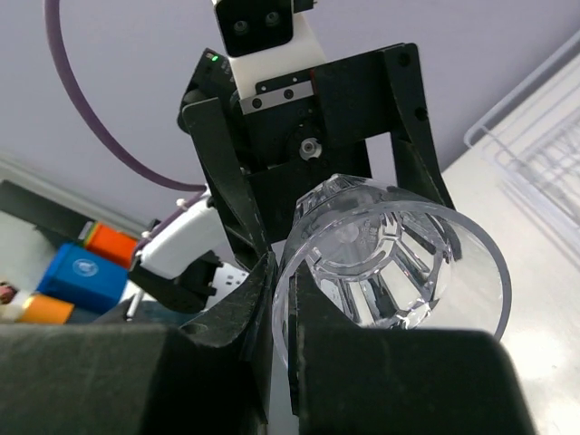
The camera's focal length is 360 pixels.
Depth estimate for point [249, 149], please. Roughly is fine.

approximately 9 inches

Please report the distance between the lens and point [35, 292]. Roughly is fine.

approximately 97 inches

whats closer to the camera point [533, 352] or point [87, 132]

point [533, 352]

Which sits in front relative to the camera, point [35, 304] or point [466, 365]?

point [466, 365]

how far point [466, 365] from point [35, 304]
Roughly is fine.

approximately 118 inches

